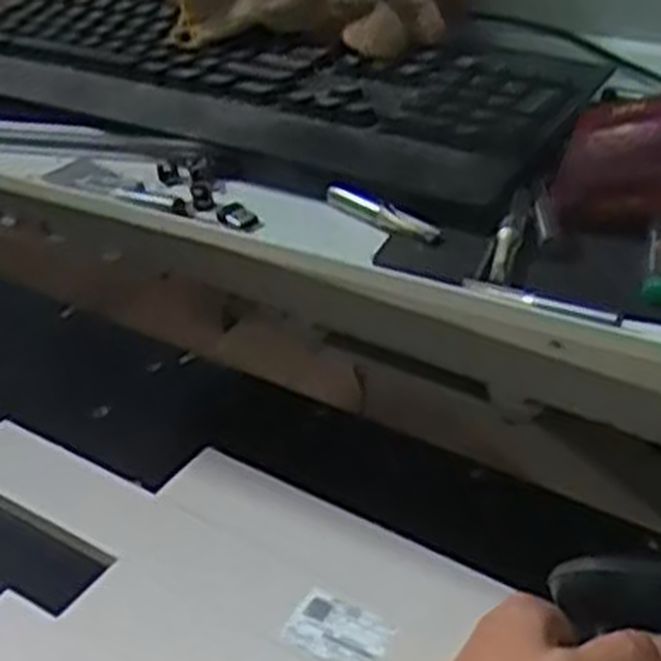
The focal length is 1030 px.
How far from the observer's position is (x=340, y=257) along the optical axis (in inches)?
19.49

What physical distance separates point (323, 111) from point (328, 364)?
27.63 inches

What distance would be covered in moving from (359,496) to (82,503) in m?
0.19

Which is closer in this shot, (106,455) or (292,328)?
(106,455)

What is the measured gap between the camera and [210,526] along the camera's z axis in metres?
0.66

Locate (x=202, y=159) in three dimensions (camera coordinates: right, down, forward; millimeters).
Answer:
(-68, -91, 560)

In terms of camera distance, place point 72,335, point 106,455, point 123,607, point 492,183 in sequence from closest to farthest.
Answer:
1. point 492,183
2. point 123,607
3. point 106,455
4. point 72,335

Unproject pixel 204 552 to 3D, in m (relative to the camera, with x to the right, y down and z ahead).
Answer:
(-0.079, 0.138, 0.646)

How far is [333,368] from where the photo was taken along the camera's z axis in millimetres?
1241

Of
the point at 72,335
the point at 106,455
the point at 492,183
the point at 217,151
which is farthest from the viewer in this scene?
the point at 72,335

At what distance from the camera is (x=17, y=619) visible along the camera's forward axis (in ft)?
2.03

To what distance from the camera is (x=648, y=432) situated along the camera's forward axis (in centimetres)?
92.7

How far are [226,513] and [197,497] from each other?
0.03m

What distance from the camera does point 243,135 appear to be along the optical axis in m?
0.55

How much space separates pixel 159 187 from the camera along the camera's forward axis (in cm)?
56.5

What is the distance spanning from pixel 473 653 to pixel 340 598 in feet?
0.43

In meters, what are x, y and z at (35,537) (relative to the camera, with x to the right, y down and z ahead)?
(-0.191, 0.134, 0.679)

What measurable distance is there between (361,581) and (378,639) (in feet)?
0.15

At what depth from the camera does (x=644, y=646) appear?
0.46m

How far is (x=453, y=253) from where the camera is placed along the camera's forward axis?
485 mm

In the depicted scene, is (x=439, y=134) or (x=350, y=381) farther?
(x=350, y=381)

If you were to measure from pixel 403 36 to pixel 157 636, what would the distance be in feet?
1.24
